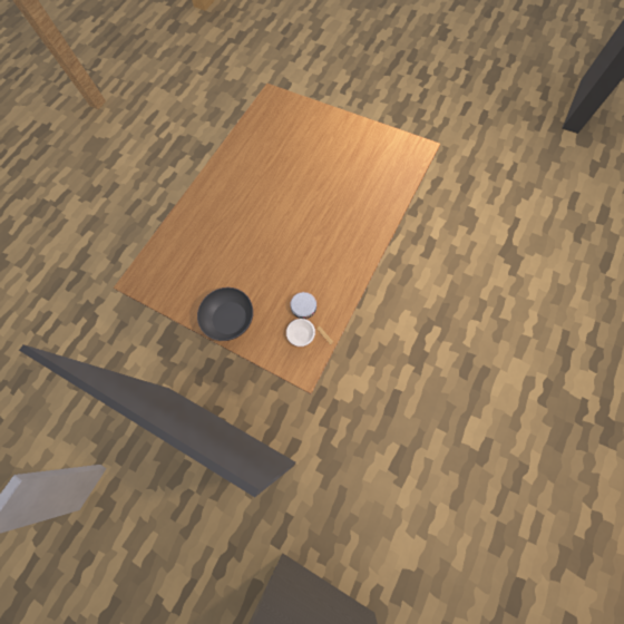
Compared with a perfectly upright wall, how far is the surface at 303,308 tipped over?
about 89°
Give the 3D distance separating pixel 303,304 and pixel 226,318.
about 0.26 m
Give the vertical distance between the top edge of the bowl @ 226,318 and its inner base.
about 0.05 m
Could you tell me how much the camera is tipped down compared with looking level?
about 70°
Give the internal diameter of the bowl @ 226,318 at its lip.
about 0.17 m
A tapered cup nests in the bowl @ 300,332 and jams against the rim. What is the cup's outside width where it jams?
about 0.08 m
